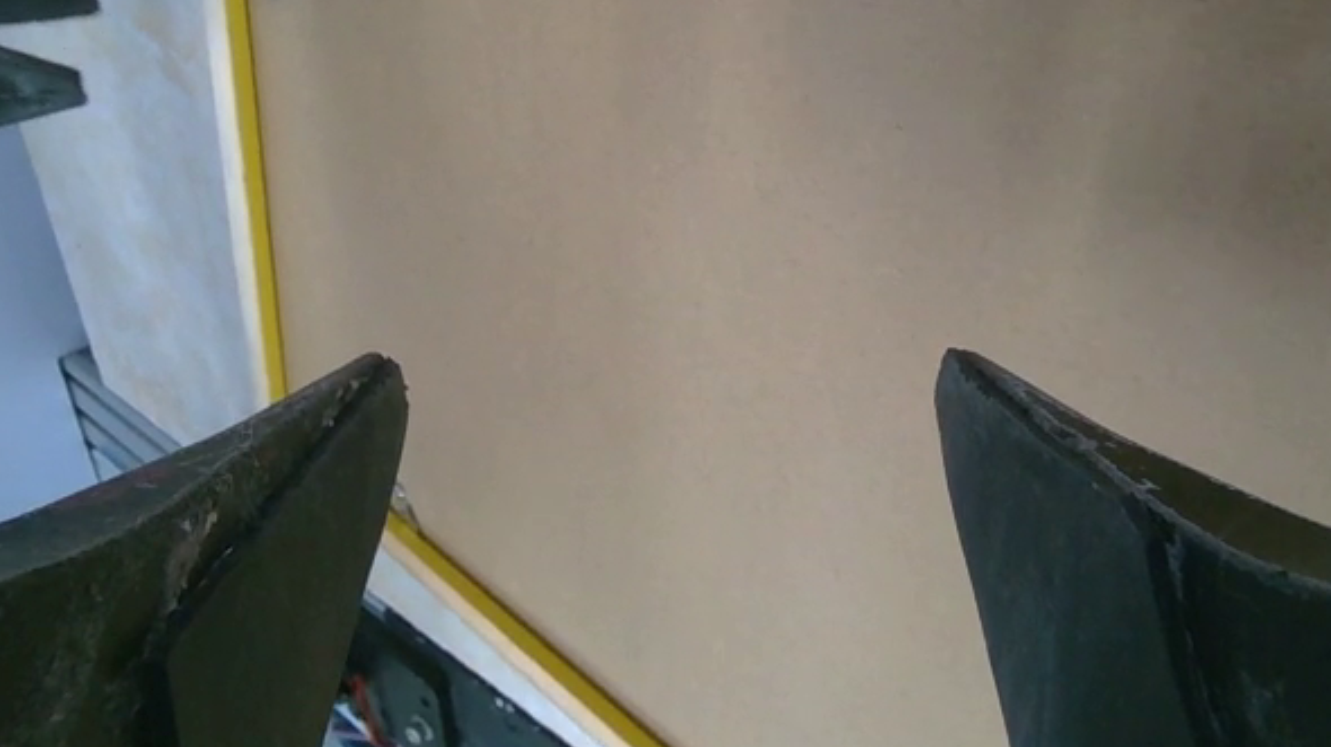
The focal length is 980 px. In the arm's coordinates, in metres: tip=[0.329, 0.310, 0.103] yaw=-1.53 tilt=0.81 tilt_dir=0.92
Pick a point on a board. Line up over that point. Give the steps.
Board: at (822, 141)
Spot straight below the gripper: (910, 223)
Error right in the picture ≈ -0.021 m
Error up in the picture ≈ 0.015 m
Picture right, in the arm's axes = (cos(yaw), sin(yaw)) = (cos(-1.53), sin(-1.53)) = (0.041, -0.999)
Picture up, in the arm's axes = (-sin(yaw), cos(yaw)) = (0.999, 0.041)
Move = error right × picture right + error up × picture up = -0.021 × (0.041, -0.999) + 0.015 × (0.999, 0.041) = (0.014, 0.022) m
Goal = tip + move = (0.329, 0.310) + (0.014, 0.022) = (0.343, 0.332) m
Distance to move = √(0.014² + 0.022²) = 0.026 m
Lined up before the move (within 0.02 m)? 0.026 ≥ 0.02, so no
